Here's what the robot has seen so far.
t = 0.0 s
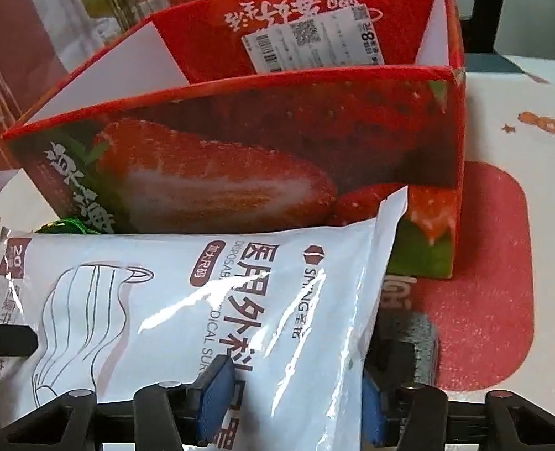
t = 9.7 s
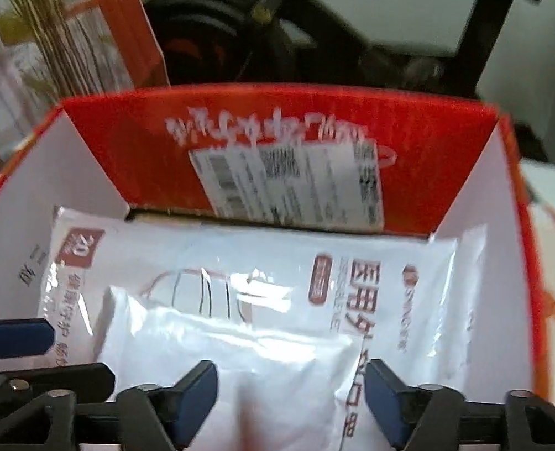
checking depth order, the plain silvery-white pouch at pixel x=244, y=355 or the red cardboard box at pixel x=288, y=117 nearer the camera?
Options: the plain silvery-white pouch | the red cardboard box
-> the plain silvery-white pouch
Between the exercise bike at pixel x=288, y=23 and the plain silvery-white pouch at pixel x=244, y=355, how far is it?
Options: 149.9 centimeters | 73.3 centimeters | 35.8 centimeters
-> 73.3 centimeters
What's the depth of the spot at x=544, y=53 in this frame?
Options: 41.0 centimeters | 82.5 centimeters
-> 82.5 centimeters
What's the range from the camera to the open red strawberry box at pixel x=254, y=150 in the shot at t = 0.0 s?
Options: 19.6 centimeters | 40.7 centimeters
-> 19.6 centimeters
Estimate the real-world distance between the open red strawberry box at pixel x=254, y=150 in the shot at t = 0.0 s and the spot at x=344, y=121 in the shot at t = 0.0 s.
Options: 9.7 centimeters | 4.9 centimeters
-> 4.9 centimeters
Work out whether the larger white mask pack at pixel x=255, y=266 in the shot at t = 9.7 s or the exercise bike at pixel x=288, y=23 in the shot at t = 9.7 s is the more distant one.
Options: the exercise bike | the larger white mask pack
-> the exercise bike
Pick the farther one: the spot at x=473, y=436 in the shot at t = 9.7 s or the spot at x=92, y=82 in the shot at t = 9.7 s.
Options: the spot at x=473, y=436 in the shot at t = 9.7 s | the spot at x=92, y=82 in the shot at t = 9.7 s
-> the spot at x=92, y=82 in the shot at t = 9.7 s
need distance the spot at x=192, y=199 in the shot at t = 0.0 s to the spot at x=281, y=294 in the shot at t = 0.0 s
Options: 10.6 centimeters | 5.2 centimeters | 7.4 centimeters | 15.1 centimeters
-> 10.6 centimeters
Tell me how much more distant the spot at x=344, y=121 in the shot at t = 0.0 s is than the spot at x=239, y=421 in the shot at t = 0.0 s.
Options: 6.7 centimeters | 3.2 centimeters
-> 3.2 centimeters
